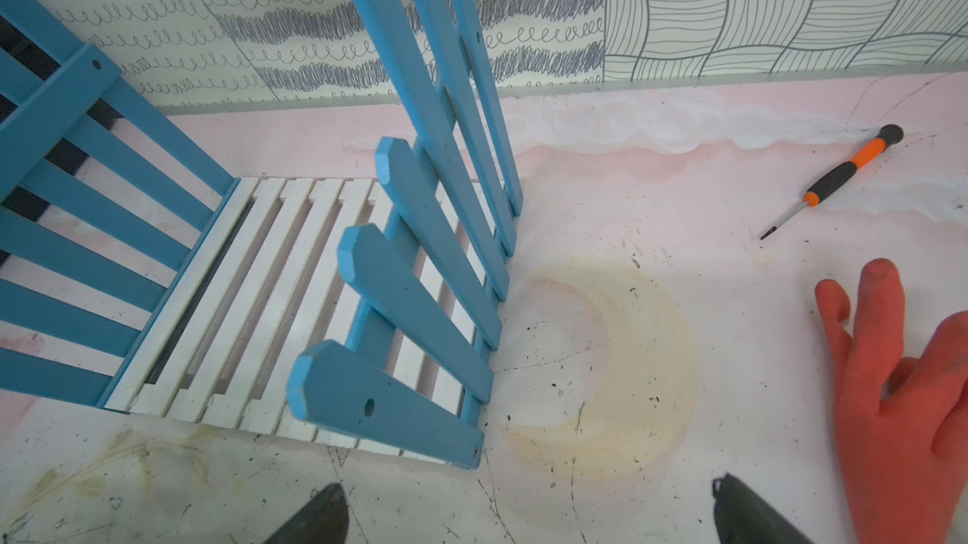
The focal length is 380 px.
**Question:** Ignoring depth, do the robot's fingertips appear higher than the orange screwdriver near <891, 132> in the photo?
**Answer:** No.

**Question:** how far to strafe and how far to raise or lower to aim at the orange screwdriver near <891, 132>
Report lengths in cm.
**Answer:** 28.0 centimeters to the right and 5.9 centimeters up should do it.

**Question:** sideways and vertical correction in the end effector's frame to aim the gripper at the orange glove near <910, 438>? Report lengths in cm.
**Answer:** To line the gripper up with the orange glove near <910, 438> in its own frame, it should move 19.3 centimeters to the right and 6.1 centimeters down.

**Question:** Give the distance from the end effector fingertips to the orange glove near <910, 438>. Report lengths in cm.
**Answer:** Roughly 21.7 centimeters.

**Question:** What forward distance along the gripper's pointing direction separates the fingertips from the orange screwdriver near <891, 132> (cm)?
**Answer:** That'd be 24.9 centimeters.

